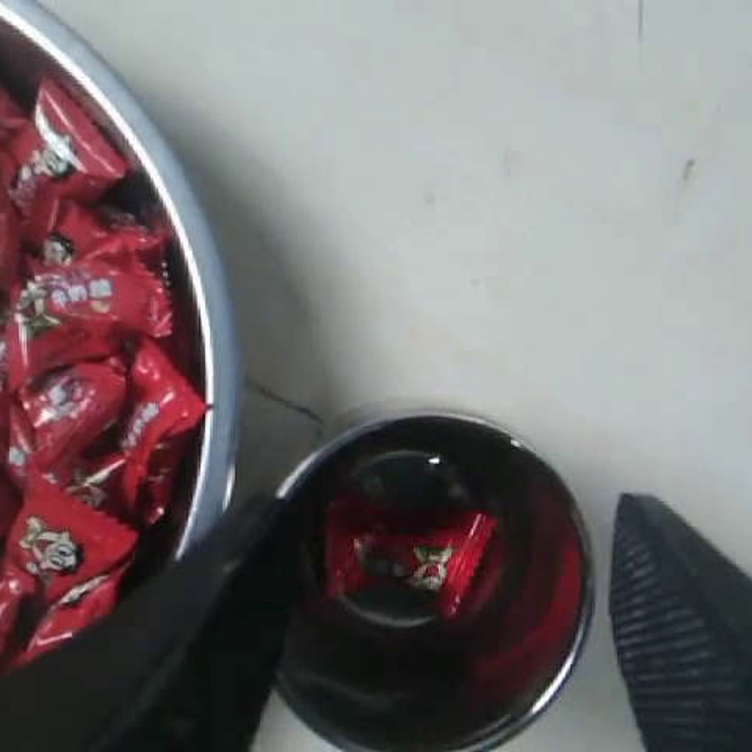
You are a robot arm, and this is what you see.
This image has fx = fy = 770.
Operator: How much higher or lower than the tool line is the red candy at (x=61, y=155), as seen by the wrist camera?
(A) 47 mm down
(B) 47 mm up
Robot: B
Operator: Tell the distance of the fingers tips to the steel bowl at (x=19, y=39).
(A) 91 mm
(B) 167 mm
(C) 27 mm
(D) 50 mm
Robot: B
Operator: Work out how far left or right the red candy at (x=61, y=155) is from the claw.
(A) 100 mm to the left
(B) 100 mm to the right
Robot: A
Operator: fingertips to the red candy at (x=61, y=155), forward component along the tool axis only?
(A) 61 mm
(B) 36 mm
(C) 104 mm
(D) 21 mm
Robot: C
